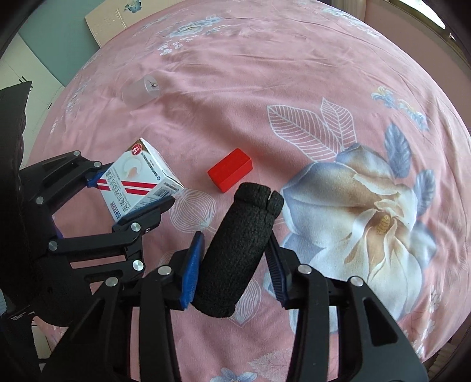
Give me the width of the black foam cylinder, please.
[1] 2.9 cm
[2] 1.8 cm

[1] 2.9 cm

